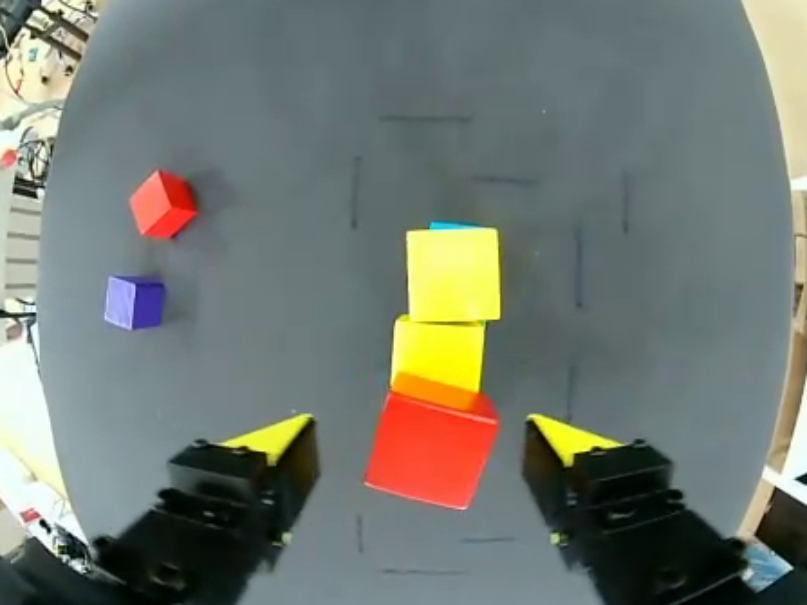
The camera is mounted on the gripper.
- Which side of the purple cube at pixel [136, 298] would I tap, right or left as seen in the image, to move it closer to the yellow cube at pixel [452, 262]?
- Left
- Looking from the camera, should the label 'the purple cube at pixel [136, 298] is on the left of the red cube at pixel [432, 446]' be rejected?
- No
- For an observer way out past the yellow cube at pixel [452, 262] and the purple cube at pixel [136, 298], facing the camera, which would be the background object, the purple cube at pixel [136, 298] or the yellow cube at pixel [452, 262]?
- The yellow cube
